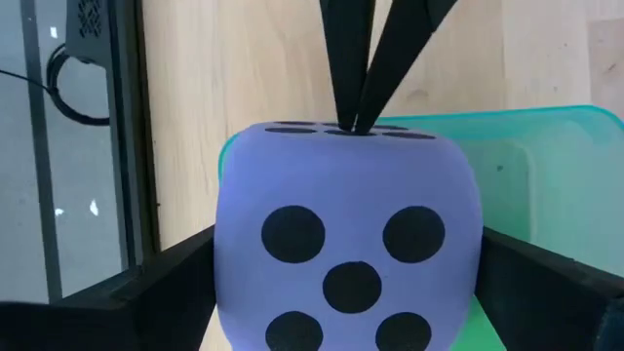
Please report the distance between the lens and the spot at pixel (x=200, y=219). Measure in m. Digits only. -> 0.222
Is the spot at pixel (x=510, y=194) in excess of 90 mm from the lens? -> yep
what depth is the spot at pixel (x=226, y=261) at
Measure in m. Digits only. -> 0.080
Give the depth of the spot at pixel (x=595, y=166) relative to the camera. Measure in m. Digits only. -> 0.175
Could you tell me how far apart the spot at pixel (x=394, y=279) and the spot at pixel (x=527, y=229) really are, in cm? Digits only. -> 14.6
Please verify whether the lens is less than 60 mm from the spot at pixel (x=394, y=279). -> nope
